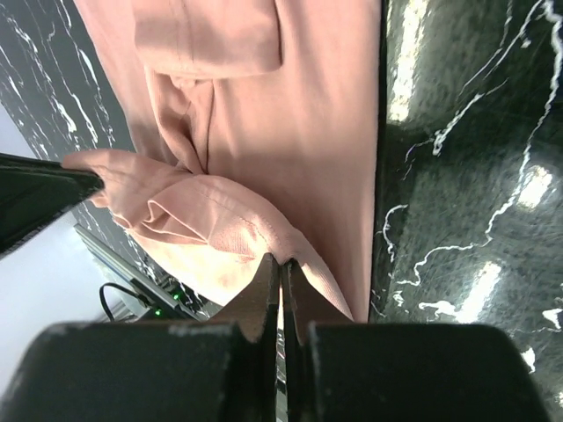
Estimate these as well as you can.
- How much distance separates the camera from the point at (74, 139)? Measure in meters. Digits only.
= 0.398
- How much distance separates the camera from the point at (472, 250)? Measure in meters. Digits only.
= 0.150
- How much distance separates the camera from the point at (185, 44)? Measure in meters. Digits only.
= 0.146
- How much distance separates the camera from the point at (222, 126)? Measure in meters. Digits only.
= 0.194
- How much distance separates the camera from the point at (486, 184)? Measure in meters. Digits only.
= 0.129
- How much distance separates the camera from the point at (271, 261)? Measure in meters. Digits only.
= 0.129
